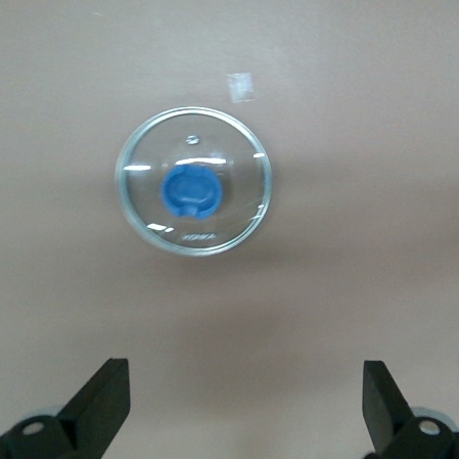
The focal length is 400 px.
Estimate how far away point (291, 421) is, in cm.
56.3
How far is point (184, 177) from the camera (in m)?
0.424
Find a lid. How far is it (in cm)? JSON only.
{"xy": [193, 173], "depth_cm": 42.5}
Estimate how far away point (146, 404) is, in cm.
52.9
